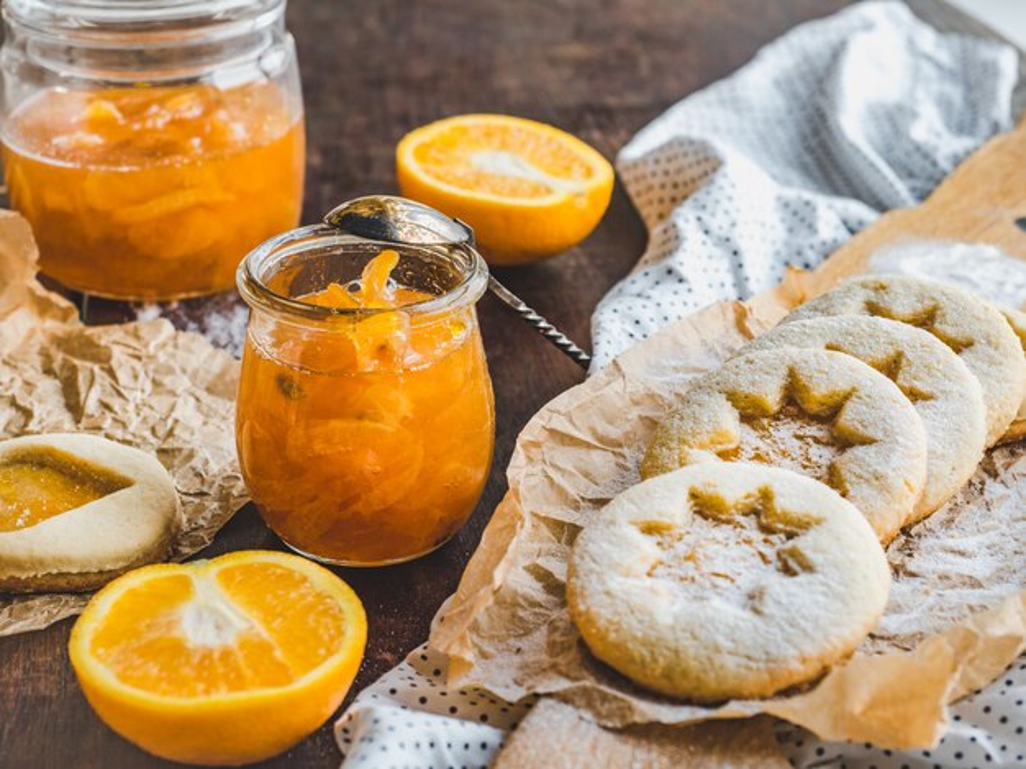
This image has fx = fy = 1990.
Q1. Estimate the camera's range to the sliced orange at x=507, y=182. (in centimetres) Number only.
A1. 66.7

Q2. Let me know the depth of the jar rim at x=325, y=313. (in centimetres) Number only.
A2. 48.6

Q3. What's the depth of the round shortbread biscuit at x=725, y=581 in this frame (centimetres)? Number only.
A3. 46.7

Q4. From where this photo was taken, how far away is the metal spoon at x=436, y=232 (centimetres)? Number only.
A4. 54.2

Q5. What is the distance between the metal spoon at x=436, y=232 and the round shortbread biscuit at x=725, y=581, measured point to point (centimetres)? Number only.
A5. 13.5

